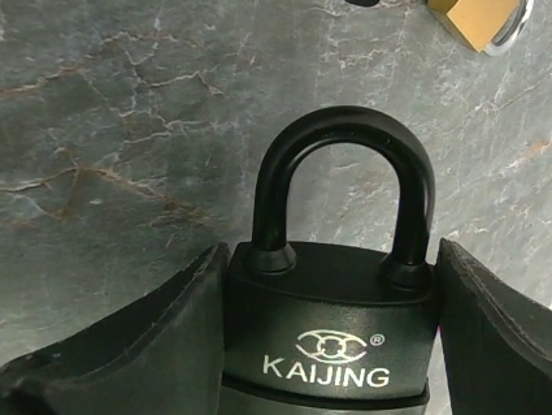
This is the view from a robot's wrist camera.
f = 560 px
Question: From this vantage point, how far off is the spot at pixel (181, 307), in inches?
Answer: 4.0in.

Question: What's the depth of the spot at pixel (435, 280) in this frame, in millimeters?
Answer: It's roughly 134mm from the lens.

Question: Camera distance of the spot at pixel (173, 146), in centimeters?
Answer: 12.7cm from the camera.

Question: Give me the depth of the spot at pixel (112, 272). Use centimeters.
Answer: 13.4cm.

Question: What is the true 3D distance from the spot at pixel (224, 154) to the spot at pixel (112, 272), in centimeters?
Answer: Straight line: 3.7cm.

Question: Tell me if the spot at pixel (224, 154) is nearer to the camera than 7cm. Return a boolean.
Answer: false

